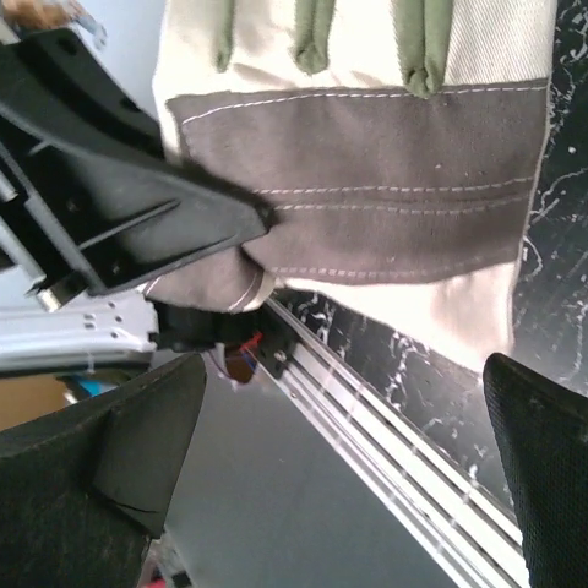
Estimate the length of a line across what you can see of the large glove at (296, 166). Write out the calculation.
Real span ~ 13.4 cm
Endpoints: (169, 156), (532, 186)
Apparent span = sqrt((532 - 169)**2 + (186 - 156)**2) = 364 px
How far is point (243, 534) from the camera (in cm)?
68.5
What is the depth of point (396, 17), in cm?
13.9
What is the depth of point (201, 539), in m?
0.768
